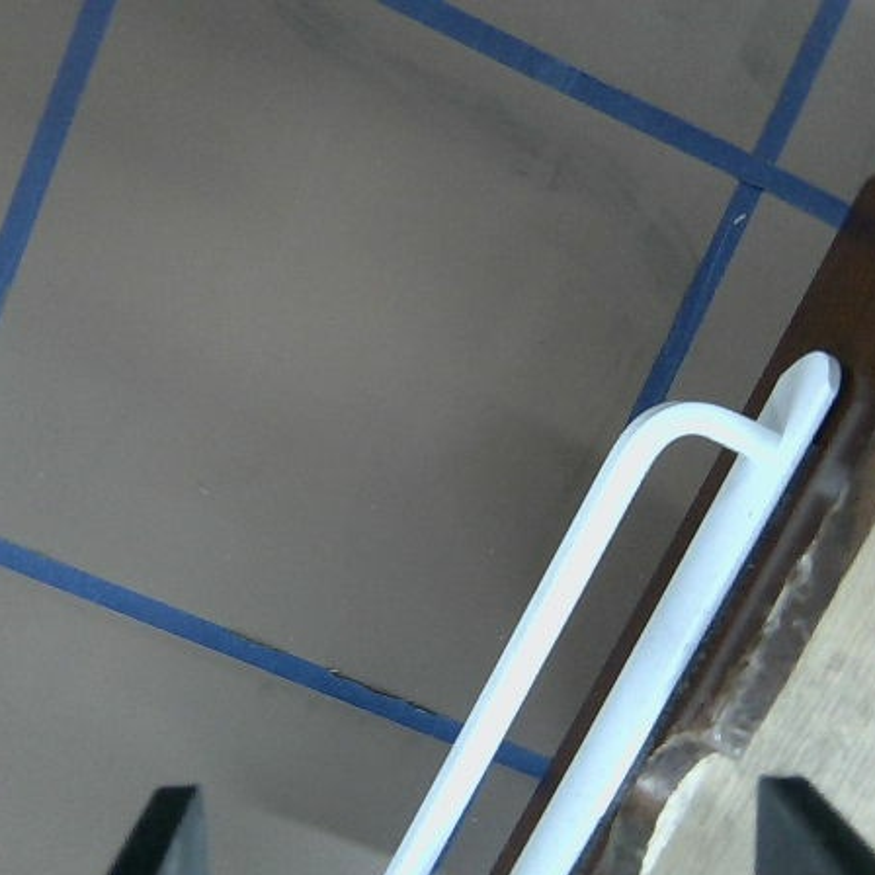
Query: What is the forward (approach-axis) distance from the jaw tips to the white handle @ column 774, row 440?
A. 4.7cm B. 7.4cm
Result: A.
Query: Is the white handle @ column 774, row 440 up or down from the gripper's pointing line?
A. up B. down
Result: A.
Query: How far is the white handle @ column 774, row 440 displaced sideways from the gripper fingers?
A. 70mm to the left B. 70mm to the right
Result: B.
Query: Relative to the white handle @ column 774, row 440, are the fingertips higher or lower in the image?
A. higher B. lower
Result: B.
